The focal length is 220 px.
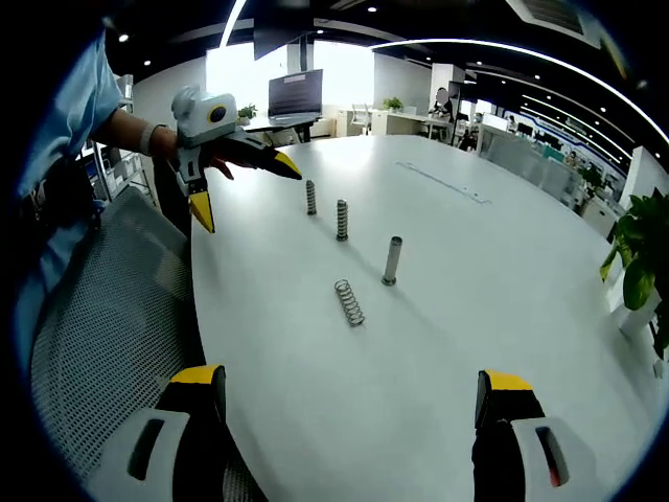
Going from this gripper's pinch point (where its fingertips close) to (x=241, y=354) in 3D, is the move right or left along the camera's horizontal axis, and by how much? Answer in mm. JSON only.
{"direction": "left", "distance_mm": 101}

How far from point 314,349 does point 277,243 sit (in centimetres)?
17.3

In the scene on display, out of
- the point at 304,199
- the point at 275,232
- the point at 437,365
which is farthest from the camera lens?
the point at 304,199

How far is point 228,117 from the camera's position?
0.203 metres

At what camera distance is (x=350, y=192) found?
430 mm

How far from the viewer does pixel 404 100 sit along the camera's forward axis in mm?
3877

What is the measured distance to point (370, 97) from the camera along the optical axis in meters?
3.720

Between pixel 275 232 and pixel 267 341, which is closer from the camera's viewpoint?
pixel 267 341

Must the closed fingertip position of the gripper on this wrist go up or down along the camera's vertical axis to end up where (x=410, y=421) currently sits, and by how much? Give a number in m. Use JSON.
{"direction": "down", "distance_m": 0.062}

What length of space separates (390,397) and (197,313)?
8.77 inches

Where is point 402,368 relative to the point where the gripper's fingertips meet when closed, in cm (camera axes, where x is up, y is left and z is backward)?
(-2.8, -4.7, -5.1)

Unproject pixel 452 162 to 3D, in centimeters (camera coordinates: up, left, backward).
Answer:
(38.4, -39.6, -68.7)

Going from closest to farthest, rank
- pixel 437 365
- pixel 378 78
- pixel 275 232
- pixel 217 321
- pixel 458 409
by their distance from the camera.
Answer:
pixel 458 409, pixel 437 365, pixel 217 321, pixel 275 232, pixel 378 78

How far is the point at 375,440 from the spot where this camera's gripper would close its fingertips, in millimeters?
73

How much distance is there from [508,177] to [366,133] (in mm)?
3760

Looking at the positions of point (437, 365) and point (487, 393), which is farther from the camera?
point (437, 365)

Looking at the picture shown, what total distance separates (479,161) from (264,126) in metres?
0.954

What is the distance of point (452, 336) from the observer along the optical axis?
0.648 ft

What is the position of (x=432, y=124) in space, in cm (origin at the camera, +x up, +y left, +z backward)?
(244.3, -150.6, -304.6)

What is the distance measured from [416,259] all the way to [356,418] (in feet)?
0.679

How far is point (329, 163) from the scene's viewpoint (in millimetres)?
592

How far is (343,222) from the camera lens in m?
0.290

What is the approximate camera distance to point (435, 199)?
42.7cm

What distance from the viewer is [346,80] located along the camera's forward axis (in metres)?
3.341

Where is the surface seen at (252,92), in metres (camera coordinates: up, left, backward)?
(3.161, 1.678, -2.841)

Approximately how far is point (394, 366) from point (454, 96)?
4.405 m

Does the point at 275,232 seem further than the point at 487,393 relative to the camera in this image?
Yes
